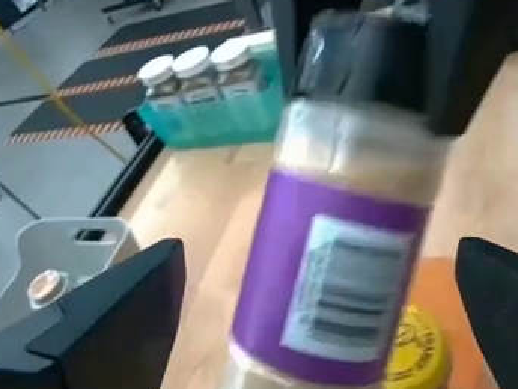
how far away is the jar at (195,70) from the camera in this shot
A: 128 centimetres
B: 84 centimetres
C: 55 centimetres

C: 55 centimetres

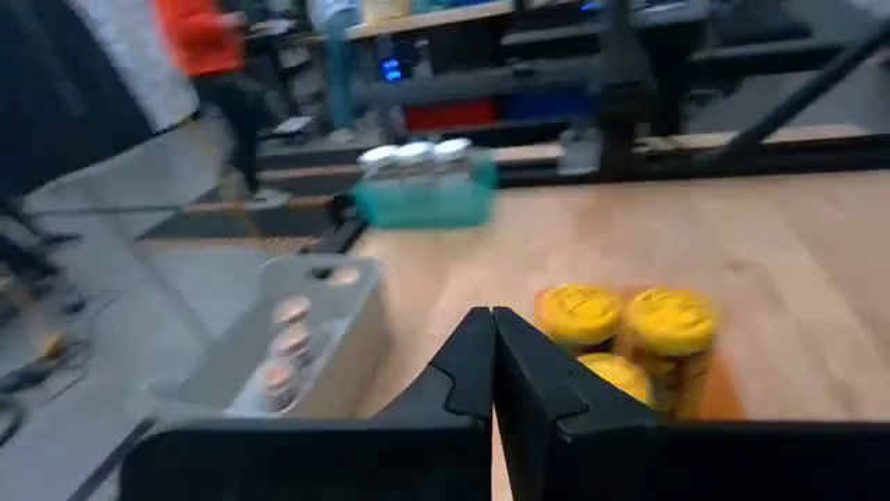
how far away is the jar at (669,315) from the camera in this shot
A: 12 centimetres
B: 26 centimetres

B: 26 centimetres

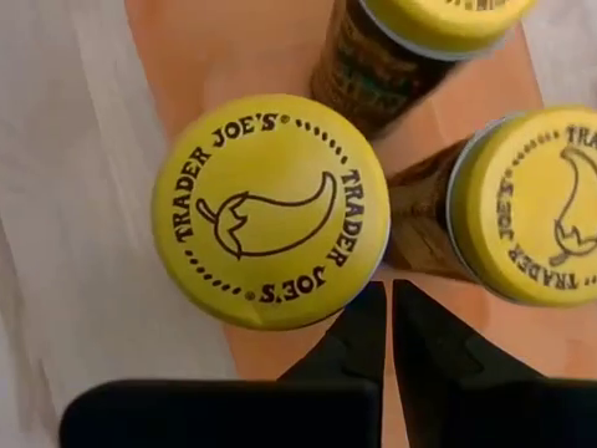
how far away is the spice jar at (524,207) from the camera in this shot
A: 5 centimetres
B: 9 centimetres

B: 9 centimetres

